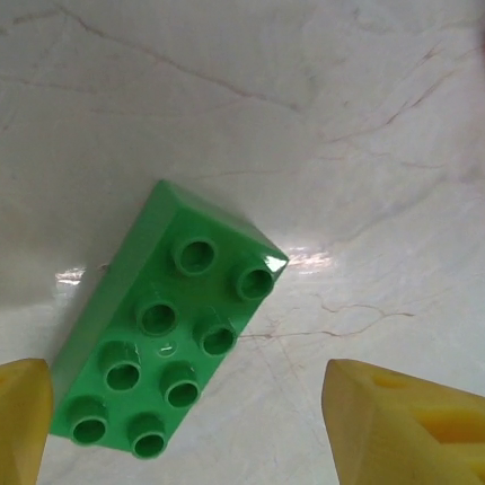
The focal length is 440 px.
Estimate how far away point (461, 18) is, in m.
0.113
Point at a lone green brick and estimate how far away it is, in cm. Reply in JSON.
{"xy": [168, 322], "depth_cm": 9.7}
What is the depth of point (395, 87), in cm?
11.5
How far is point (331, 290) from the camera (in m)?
0.134
